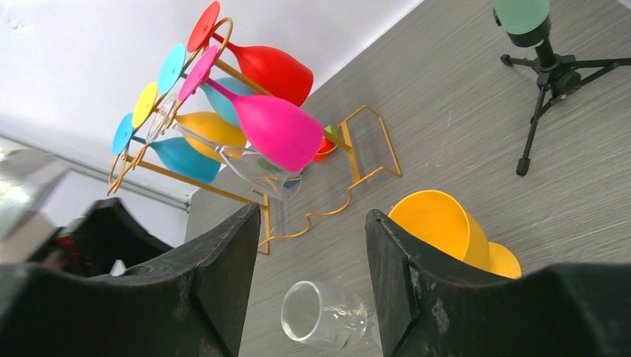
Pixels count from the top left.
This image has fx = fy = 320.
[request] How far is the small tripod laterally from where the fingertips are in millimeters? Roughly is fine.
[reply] right by 271 mm
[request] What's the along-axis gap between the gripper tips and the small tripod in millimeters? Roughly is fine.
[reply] 226 mm
